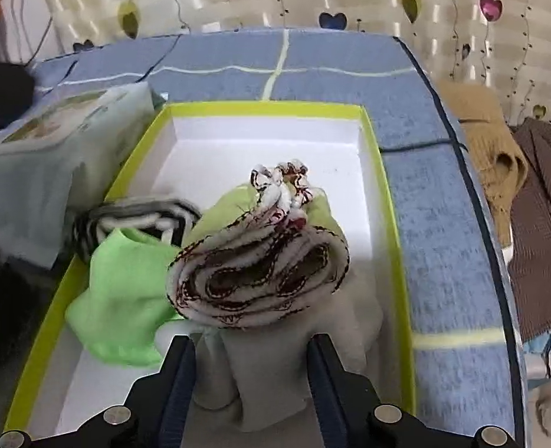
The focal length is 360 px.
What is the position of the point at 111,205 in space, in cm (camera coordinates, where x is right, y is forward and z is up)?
(-8.6, 17.7, 1.1)

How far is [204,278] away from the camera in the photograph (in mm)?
108

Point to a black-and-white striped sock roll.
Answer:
(131, 222)

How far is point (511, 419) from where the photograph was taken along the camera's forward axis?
0.120m

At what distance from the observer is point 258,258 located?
0.109 m

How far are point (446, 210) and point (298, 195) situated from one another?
14.0cm

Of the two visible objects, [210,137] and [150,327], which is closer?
[150,327]

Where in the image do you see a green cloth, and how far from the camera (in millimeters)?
(125, 298), 138 millimeters

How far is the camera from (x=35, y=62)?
563mm

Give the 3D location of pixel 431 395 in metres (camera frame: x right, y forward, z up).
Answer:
(0.072, 0.139, -0.075)

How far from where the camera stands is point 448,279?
0.586 feet

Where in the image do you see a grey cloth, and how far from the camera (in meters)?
(285, 375), 0.112 meters

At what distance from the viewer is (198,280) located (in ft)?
0.352

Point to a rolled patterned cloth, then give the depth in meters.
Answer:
(261,275), 0.110 meters

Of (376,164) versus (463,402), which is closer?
(463,402)

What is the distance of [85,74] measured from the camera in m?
0.448

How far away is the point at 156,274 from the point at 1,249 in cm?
11.3

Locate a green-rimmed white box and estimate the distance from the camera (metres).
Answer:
[369,146], 0.231 metres

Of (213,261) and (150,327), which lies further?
(150,327)

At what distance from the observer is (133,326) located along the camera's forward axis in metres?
0.141

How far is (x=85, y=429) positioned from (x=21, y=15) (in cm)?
93.8

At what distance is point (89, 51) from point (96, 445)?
25.94 inches
